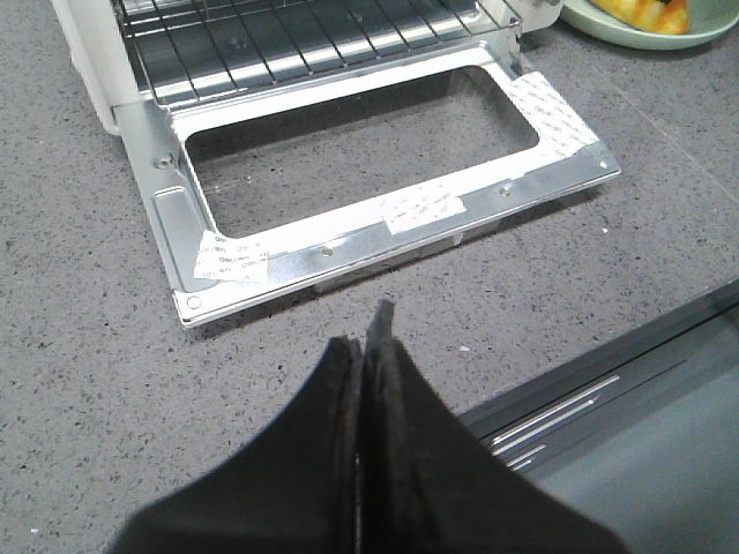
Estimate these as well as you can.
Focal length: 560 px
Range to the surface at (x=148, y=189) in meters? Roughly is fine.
It's about 0.33 m away.
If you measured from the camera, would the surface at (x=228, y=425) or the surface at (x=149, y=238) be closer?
The surface at (x=228, y=425) is nearer the lens.
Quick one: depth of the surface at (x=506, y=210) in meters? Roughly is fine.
About 0.34 m.
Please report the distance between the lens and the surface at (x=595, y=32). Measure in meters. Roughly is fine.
It's 0.50 m away.
